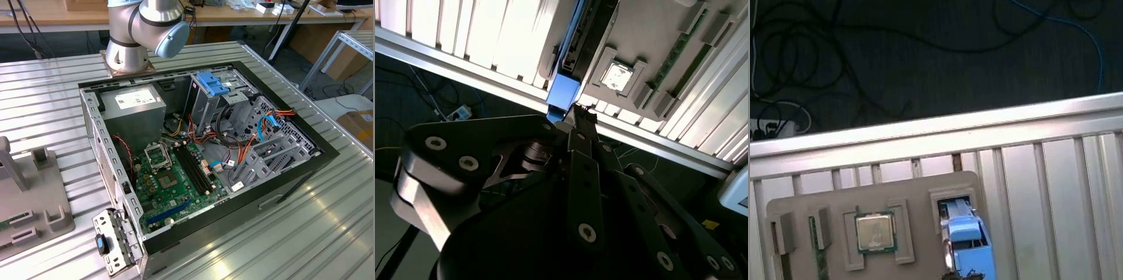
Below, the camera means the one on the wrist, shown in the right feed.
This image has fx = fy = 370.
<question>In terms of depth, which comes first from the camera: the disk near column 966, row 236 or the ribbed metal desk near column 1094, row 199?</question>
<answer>The disk.</answer>
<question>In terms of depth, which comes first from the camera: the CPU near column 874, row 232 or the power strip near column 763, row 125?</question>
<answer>The CPU.</answer>
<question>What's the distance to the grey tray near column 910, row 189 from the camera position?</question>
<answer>34.6 centimeters.</answer>
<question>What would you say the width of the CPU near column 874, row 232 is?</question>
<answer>3.3 centimeters.</answer>
